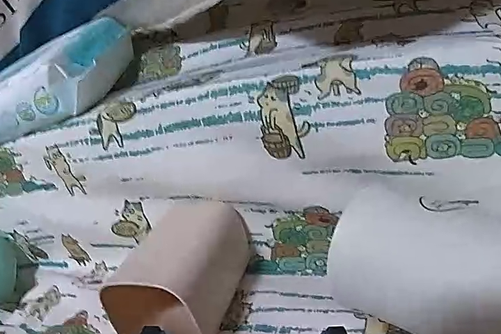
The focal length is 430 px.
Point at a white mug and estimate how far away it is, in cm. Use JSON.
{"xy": [460, 277], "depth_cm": 18.5}
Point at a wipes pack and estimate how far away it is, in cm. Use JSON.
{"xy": [66, 76], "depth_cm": 30.7}
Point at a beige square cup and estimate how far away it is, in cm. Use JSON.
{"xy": [178, 283], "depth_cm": 24.8}
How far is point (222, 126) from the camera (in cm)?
28.2
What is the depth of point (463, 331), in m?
0.189
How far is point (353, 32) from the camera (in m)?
0.295
